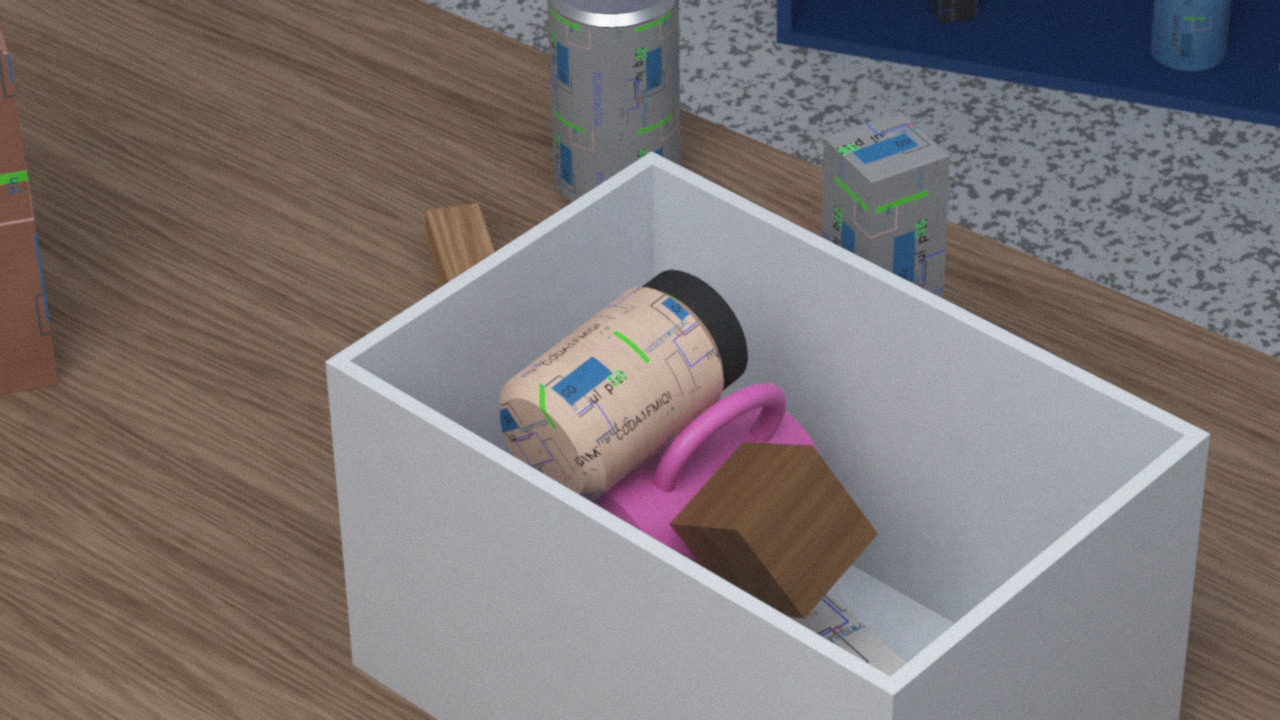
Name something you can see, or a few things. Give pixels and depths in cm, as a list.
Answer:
- jar (624, 383): 143.5 cm

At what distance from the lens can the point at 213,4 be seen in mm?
1987

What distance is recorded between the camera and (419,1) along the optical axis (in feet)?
6.517

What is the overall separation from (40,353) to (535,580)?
0.385 metres

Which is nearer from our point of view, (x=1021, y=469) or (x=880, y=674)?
(x=880, y=674)

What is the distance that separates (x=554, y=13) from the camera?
1762mm

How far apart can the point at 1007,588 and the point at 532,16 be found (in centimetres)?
200.4

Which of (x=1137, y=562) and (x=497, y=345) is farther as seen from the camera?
(x=497, y=345)

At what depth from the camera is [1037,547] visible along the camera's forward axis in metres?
1.506

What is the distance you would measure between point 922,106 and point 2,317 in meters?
1.589

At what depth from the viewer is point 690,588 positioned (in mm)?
1351

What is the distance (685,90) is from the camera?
3186mm

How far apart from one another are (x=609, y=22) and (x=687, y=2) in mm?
1565

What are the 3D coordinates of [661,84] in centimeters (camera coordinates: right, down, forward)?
(1.1, -13.9, 178.0)

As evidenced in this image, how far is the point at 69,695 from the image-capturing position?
154.7 cm

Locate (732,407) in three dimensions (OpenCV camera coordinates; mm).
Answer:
(38, 20, 1469)

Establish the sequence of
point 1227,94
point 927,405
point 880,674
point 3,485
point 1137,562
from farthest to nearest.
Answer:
point 1227,94
point 3,485
point 927,405
point 1137,562
point 880,674

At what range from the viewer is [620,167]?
179.9 centimetres
